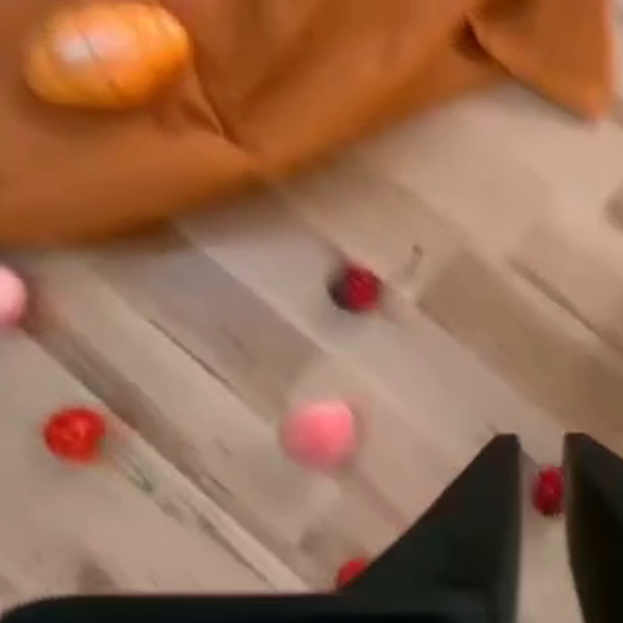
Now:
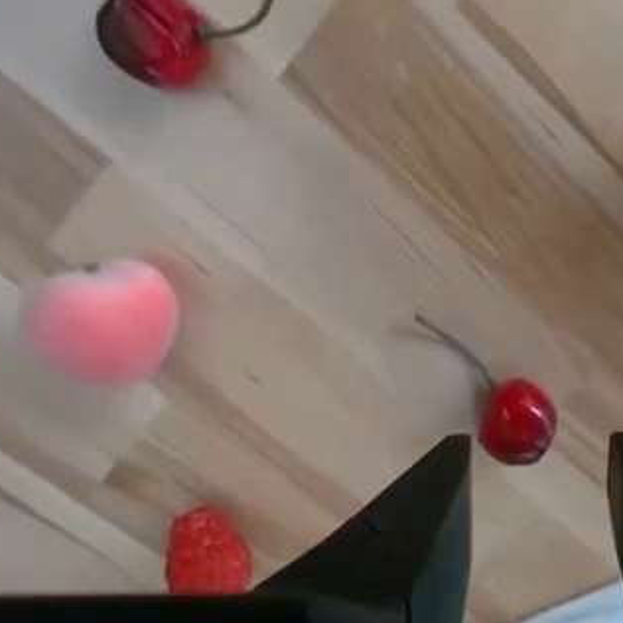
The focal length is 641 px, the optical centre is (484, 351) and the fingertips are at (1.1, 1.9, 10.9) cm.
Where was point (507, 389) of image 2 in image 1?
[548, 472]
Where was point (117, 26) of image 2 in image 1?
[336, 285]
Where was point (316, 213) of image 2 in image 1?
[432, 374]
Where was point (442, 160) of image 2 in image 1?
[504, 342]
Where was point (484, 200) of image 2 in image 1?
[530, 363]
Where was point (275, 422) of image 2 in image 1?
[402, 503]
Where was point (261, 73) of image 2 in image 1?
[405, 303]
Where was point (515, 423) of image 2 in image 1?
[554, 493]
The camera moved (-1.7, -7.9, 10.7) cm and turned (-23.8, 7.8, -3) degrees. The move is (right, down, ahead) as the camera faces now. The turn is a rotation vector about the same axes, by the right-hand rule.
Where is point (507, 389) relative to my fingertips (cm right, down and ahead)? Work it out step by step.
Match in image 1: (548, 472)
Lens distortion: small
Without the rotation = (548, 472) rotated by (23.8, -7.8, 3) degrees = (460, 202)
Parallax in y = 202 - 389 = -187 px
Pixels from centre = 202 - 351 = -149 px
Depth = (focal length * move down - pixels from centre * move ahead) / parallax = (641 * (-7.9) - (-149) * 10.7) / (-187) = (-5063.9 - (-1594.3)) / (-187) = -3469.6 / (-187) = 18.6 cm
Right of the camera = (x - centre x) * depth / focal length = (507 - 484) * 18.6 / 641 = 0.7 cm
Down from the camera = (y - centre y) * depth / focal length = (389 - 351) * 18.6 / 641 = 1.1 cm
Offset = (right, down, depth) - fingertips = (0.7, 1.1, 18.6) - (1.1, 1.9, 10.9) = (-0.4, -0.8, 7.7) cm
Would the fingertips close on that exact spot? no
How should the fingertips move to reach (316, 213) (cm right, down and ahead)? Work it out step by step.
Match in image 1: (432, 374)
Lens distortion: small
Without the rotation = (432, 374) rotated by (23.8, -7.8, 3) degrees = (340, 87)
Parallax in y = 87 - 213 = -126 px
Pixels from centre = 87 - 351 = -264 px
Depth = (focal length * move down - pixels from centre * move ahead) / parallax = (641 * (-7.9) - (-264) * 10.7) / (-126) = (-5063.9 - (-2824.8)) / (-126) = -2239.1 / (-126) = 17.8 cm
Right of the camera = (x - centre x) * depth / focal length = (316 - 484) * 17.8 / 641 = -4.7 cm
Down from the camera = (y - centre y) * depth / focal length = (213 - 351) * 17.8 / 641 = -3.8 cm
Offset = (right, down, depth) - fingertips = (-4.7, -3.8, 17.8) - (1.1, 1.9, 10.9) = (-5.8, -5.7, 6.9) cm
Would the fingertips close on that exact spot? no
